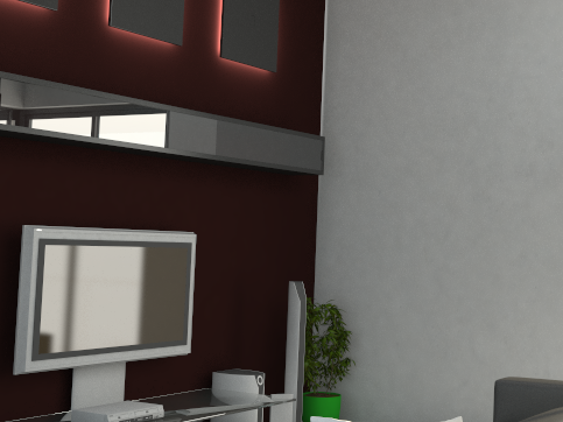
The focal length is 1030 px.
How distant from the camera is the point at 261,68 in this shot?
25.6 ft

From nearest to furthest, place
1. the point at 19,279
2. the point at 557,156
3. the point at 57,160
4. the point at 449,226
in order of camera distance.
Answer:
the point at 19,279 < the point at 57,160 < the point at 557,156 < the point at 449,226

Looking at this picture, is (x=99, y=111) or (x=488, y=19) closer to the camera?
(x=99, y=111)

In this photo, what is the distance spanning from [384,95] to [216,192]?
1.71m

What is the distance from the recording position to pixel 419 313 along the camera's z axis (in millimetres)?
8000

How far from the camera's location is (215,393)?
7086 millimetres

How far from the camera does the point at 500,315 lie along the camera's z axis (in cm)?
761

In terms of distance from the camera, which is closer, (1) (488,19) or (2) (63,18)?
(2) (63,18)

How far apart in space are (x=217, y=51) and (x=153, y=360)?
7.23ft

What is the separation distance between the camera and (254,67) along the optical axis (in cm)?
776

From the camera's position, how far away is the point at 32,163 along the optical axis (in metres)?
6.09

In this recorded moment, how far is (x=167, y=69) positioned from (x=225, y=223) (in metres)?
1.23

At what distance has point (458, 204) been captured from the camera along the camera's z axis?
7.85 metres

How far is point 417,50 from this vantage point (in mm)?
8111

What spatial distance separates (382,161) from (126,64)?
7.97 feet

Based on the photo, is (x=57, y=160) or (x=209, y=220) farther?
(x=209, y=220)

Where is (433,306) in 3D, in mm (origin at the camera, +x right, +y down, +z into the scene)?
(1167, 733, 7936)

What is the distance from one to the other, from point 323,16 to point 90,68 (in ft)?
9.00

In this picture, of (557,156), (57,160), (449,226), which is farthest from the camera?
(449,226)

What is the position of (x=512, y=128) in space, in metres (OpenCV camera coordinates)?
(1.73, -0.61, 7.62)

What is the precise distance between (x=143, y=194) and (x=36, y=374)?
4.43 ft

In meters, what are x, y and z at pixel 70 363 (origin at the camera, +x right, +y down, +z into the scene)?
(-1.19, 0.86, 6.11)

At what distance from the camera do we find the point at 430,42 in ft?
26.4
